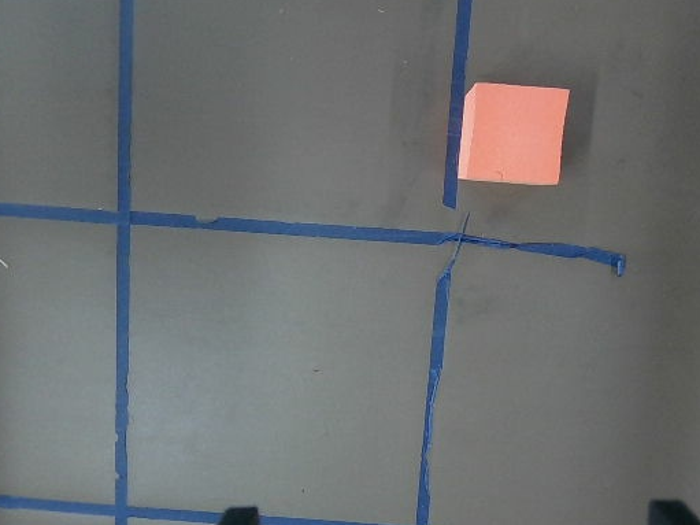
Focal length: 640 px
the orange block near <514, 122> lateral offset from jaws: 2.3 in right.
Up or down in image to aim the gripper at the orange block near <514, 122>: Up.
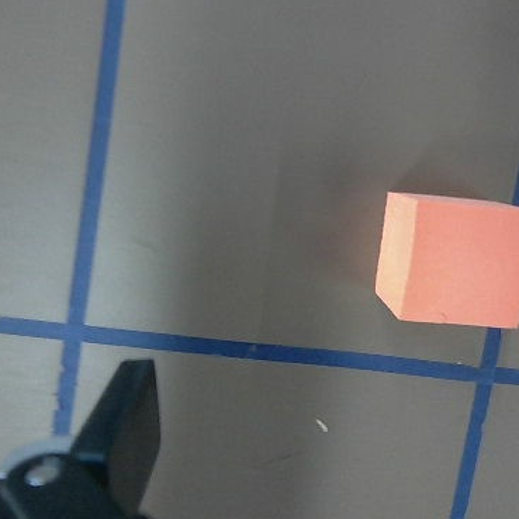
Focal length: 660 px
the orange block near <455, 252> lateral offset from jaws: 2.3 in right.
